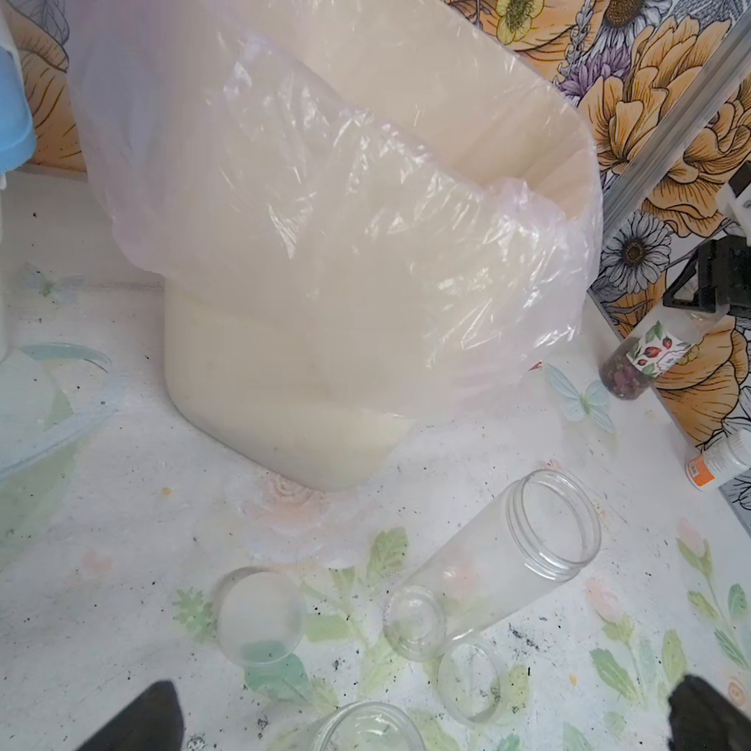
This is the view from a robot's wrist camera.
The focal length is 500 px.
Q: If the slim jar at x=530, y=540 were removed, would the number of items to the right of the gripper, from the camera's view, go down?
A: yes
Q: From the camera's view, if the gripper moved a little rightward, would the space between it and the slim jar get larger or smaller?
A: smaller
